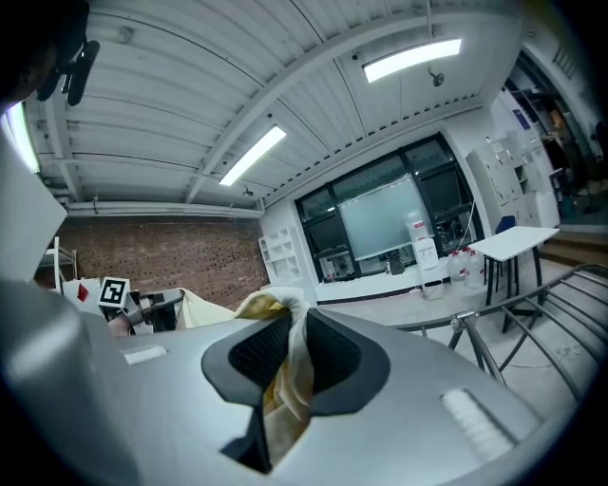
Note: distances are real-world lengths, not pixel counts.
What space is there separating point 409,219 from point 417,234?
25.7 centimetres

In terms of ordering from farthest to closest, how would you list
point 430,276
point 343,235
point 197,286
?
point 343,235 > point 197,286 > point 430,276

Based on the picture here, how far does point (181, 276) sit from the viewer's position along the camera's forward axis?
6.462 ft

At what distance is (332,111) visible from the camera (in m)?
1.522

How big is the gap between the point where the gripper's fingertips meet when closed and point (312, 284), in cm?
308.1

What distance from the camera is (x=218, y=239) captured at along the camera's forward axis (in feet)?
8.984

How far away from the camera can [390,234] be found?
98.19 inches

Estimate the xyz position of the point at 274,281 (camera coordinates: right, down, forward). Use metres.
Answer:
(-0.665, 1.048, 3.433)

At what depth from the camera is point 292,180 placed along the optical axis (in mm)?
3101

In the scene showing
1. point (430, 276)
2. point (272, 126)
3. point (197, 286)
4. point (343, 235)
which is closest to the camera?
point (272, 126)

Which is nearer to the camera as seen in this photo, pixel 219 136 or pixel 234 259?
pixel 219 136

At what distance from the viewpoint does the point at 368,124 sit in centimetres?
185.9

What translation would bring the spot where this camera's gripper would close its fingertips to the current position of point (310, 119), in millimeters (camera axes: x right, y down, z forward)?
(130, -1659, 1481)

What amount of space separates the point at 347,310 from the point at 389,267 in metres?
1.093

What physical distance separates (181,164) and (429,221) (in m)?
4.103

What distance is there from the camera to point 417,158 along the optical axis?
82.49 inches

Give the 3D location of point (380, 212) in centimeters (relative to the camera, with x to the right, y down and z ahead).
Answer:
(155.7, -52.9, 257.7)

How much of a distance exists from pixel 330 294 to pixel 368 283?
2.740ft

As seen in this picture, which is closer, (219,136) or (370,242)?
(219,136)

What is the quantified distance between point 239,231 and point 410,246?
366.1cm

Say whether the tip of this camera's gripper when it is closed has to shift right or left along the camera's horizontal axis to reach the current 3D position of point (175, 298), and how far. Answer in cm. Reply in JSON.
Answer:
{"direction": "left", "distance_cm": 25.3}

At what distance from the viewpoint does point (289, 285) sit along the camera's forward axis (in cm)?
263.8

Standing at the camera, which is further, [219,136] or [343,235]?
[343,235]

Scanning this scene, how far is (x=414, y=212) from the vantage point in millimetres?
1839

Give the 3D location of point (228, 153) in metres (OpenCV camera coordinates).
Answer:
(-1.033, -1.227, 1.744)

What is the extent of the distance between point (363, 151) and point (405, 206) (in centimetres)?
128.1

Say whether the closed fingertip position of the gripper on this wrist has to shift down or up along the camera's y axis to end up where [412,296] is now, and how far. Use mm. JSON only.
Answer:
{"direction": "down", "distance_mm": 871}
